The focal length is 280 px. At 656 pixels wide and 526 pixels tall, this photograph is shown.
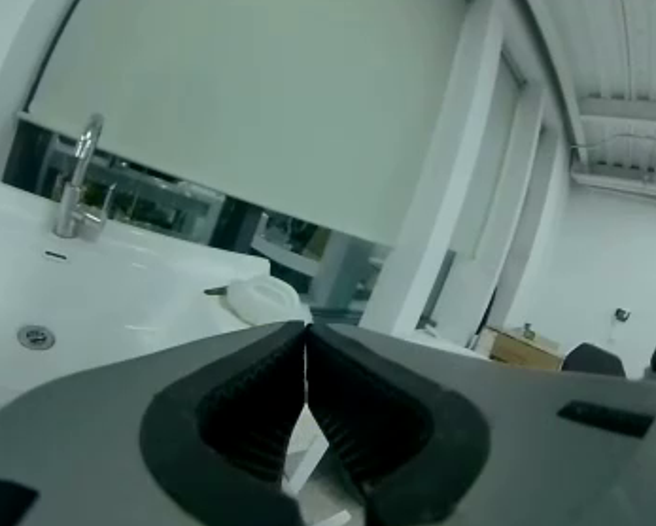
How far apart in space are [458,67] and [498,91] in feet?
2.139

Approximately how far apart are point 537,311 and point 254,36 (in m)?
4.273

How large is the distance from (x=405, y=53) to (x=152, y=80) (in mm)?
1058

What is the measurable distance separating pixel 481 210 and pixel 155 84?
2118mm

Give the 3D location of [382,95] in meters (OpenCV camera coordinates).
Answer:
(0.245, -0.683, 1.042)

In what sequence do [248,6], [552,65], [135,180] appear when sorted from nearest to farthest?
[248,6] → [135,180] → [552,65]

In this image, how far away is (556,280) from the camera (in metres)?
3.294

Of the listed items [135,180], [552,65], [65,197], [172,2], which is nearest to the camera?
[65,197]

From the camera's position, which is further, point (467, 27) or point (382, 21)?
point (467, 27)

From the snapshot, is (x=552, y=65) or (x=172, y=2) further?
(x=552, y=65)

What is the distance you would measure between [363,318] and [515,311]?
2.121m

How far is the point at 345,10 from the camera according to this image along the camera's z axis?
0.786 metres

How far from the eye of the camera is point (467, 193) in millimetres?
1761

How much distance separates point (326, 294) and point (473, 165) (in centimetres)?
112.1

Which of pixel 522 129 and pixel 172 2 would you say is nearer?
pixel 172 2

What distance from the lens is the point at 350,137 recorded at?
1029 millimetres

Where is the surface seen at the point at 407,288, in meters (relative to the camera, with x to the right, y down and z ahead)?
(0.384, 0.131, 1.409)

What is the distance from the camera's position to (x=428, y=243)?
1357mm

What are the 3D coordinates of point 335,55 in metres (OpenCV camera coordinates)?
(0.042, -0.737, 0.847)

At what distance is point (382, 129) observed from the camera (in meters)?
1.111

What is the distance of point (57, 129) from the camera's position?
1.602 feet

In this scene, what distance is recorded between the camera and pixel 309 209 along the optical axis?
1.049 metres

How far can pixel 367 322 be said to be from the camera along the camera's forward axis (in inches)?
60.16
